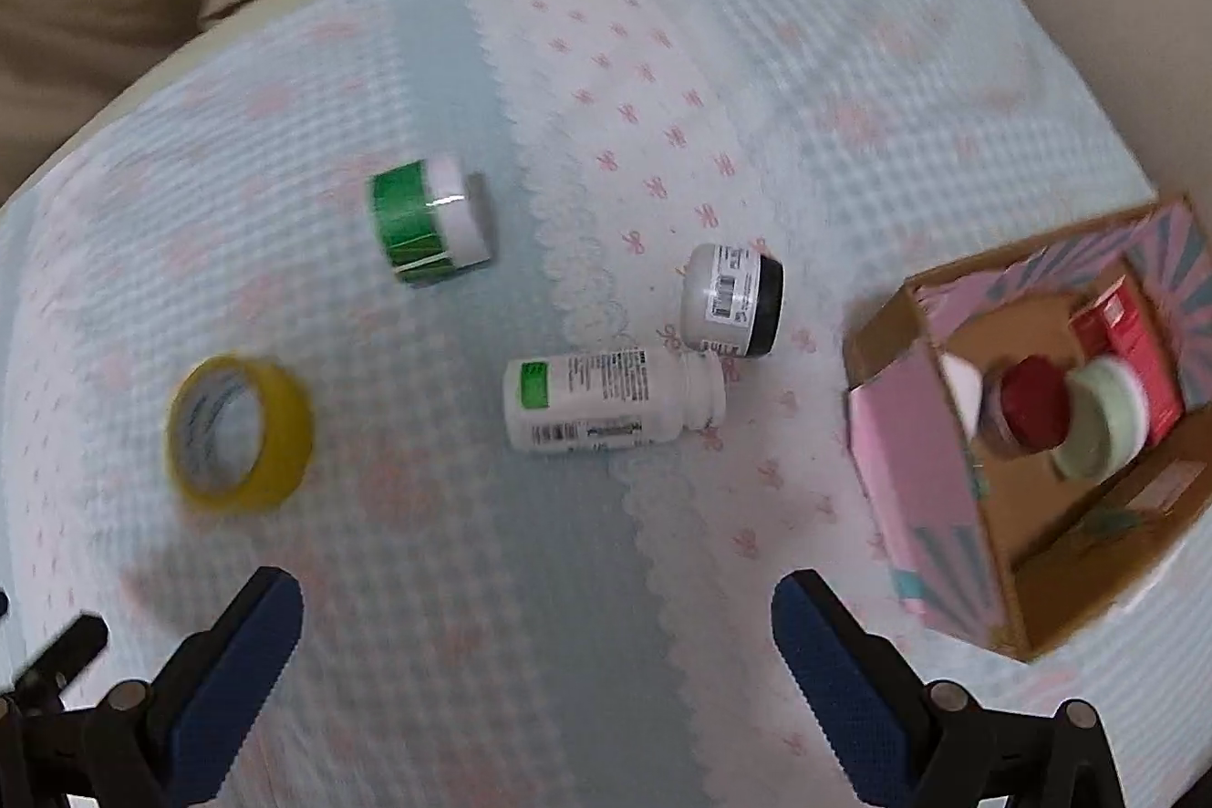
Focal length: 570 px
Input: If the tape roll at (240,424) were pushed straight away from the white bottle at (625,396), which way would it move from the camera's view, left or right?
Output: Left
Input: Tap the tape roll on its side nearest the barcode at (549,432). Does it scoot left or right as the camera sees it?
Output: Left
